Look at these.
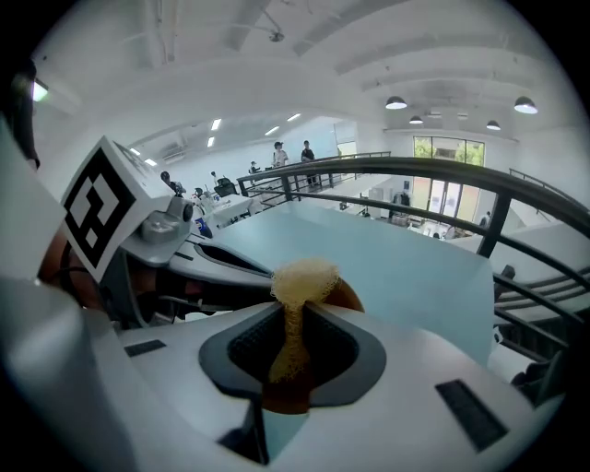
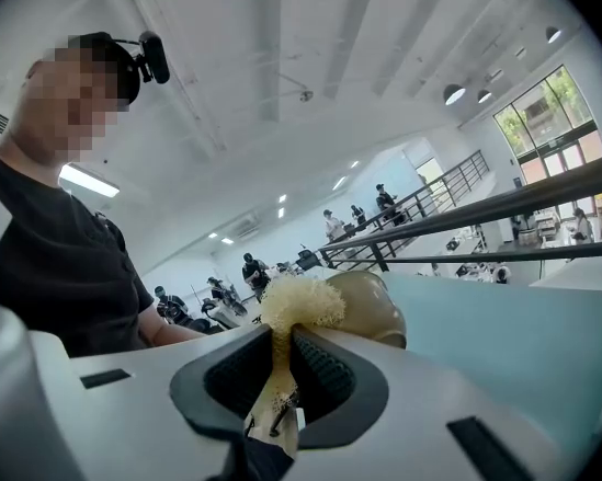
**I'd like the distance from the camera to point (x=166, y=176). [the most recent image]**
2333 mm

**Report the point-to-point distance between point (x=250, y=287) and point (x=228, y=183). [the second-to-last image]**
2988 mm

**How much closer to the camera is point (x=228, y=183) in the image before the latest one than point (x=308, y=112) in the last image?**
501 mm

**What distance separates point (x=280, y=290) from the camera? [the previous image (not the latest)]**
101 mm

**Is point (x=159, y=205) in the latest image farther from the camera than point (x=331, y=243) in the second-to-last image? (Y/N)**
Y

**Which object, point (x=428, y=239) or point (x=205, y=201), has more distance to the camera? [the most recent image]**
point (x=428, y=239)

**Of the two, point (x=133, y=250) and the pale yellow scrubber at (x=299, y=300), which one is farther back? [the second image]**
point (x=133, y=250)

